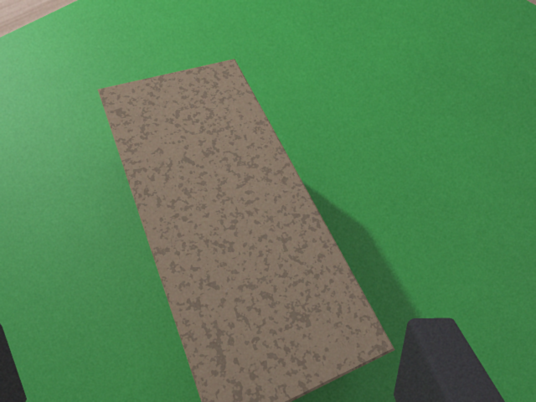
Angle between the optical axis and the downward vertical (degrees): 30
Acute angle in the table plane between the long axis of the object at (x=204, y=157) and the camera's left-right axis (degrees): 66
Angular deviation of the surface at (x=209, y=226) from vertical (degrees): 90
